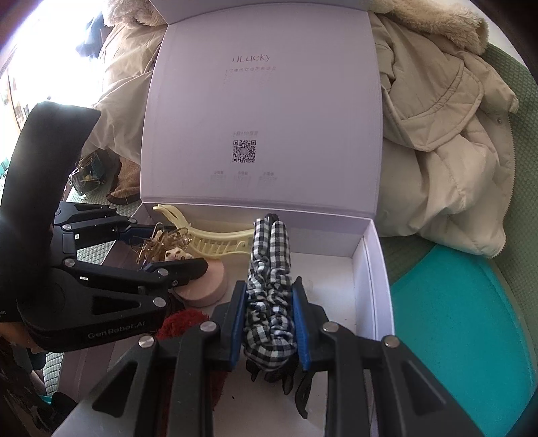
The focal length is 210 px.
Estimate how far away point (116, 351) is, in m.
0.134
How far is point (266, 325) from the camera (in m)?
0.096
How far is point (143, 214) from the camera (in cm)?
18.9
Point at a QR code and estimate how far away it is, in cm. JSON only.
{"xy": [244, 151], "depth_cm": 15.8}
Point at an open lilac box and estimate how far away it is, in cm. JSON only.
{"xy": [370, 269], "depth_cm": 14.7}
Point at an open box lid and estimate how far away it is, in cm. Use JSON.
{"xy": [262, 111], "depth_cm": 14.7}
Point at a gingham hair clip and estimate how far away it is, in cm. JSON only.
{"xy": [269, 269], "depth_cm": 11.8}
